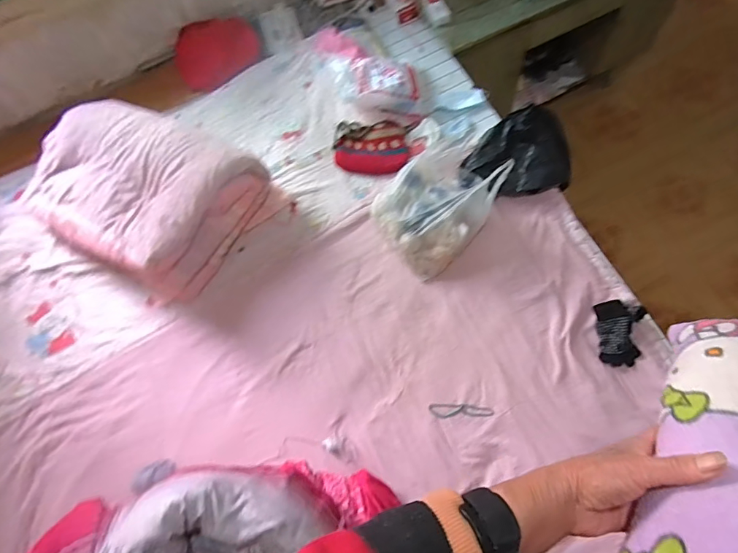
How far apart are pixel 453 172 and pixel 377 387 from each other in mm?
650

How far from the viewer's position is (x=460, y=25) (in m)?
1.442

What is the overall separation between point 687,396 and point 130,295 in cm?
139.8

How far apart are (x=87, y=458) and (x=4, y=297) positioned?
569 millimetres

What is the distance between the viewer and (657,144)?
1987mm

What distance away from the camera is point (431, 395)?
1.113 m

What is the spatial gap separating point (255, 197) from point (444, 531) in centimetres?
115.4

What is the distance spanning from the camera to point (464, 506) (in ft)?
0.967

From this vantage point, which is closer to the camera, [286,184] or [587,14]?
[286,184]

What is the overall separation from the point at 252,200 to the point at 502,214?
0.722 meters

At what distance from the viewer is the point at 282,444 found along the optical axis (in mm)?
1133

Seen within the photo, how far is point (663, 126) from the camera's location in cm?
197.3

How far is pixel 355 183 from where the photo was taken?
1353 millimetres

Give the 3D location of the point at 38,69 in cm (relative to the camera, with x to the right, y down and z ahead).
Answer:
(-104.8, -66.3, 154.5)

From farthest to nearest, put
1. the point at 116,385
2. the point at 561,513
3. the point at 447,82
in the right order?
1. the point at 447,82
2. the point at 116,385
3. the point at 561,513

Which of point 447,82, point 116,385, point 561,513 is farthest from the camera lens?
point 447,82

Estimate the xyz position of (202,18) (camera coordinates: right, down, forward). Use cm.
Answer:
(-57.4, -90.6, 162.6)

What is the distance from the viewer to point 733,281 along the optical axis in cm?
175.3

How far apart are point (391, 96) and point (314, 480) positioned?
108.1 centimetres

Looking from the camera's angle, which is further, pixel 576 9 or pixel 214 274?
pixel 576 9

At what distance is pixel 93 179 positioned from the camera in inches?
50.70

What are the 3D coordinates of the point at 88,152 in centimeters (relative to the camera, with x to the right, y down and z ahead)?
(-77.0, -34.6, 132.6)

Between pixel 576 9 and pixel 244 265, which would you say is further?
pixel 576 9
